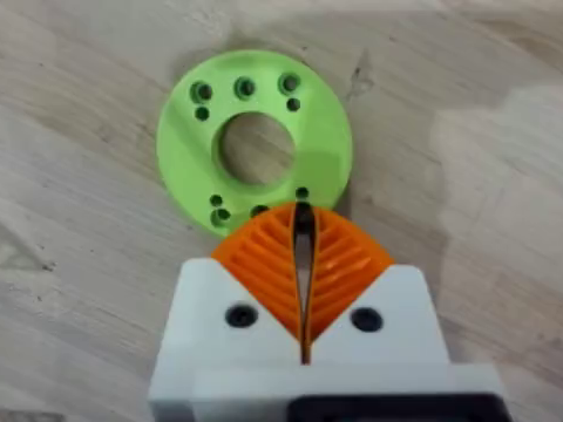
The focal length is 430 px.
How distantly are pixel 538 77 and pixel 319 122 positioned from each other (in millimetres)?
102

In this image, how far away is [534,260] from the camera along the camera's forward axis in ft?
0.715

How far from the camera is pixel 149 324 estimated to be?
24.2cm

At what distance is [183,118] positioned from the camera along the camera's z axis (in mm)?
204

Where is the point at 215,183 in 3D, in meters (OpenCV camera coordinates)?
(-0.032, -0.013, 0.209)

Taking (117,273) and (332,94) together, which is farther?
(117,273)

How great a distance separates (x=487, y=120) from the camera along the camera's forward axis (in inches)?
7.86

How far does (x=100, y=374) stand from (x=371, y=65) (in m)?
0.227

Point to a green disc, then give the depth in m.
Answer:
(251,148), 0.209 m

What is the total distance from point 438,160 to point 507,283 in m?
0.077

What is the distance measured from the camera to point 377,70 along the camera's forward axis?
0.197 m

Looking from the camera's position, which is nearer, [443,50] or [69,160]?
[443,50]

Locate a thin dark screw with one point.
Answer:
(304,217)

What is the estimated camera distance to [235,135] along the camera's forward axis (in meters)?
0.208

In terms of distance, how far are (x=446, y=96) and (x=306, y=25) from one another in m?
0.073

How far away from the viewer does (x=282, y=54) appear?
19.7 centimetres

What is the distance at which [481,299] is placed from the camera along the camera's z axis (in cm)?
22.6

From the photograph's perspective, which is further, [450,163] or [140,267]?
[140,267]

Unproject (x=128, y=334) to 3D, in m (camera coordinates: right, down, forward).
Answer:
(-0.086, 0.070, 0.245)
